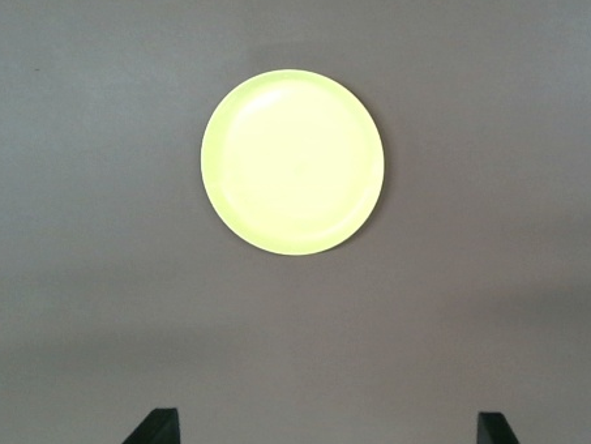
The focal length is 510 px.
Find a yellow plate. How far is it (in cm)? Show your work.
Pixel: (292, 154)
Opposite edges: (292, 69), (292, 253)
Apparent span = 253 - 69 = 184 px
True span ≈ 18.6 cm
Distance from the camera = focal length * true span / apparent span = 510 * 18.6 / 184 = 51.6 cm
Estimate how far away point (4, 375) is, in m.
0.595
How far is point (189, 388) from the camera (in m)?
0.588
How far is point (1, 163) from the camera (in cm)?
54.1
